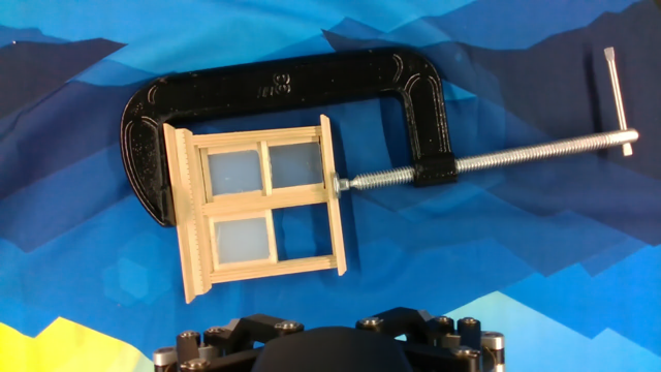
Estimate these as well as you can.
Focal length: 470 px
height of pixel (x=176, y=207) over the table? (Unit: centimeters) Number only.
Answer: 2.5
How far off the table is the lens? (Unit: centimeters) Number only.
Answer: 44.6
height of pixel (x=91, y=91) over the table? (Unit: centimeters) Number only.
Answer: 0.0
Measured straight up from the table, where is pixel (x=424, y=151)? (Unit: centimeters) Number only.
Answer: 1.9
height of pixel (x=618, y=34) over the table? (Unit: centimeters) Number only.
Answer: 0.0
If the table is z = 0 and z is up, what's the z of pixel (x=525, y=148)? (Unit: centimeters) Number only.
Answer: 1.6
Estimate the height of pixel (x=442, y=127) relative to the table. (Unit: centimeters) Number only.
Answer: 1.7
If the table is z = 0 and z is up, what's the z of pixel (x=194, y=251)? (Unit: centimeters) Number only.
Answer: 1.8
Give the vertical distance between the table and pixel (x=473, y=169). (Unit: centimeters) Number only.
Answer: 1.8
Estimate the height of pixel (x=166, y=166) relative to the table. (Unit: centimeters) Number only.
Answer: 2.5
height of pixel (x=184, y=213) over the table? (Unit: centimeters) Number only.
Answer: 2.2
